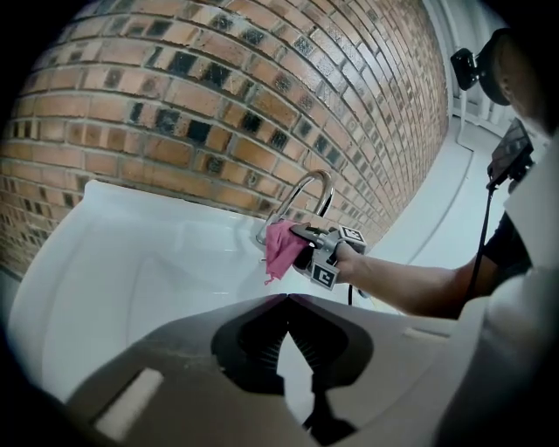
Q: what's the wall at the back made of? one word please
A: brick
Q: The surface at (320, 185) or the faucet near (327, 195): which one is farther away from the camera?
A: the surface at (320, 185)
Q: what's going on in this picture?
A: a person's arm with a marker-covered gripper device is holding a pink cloth near a curved metal faucet, with a white surface below and a brick wall behind.
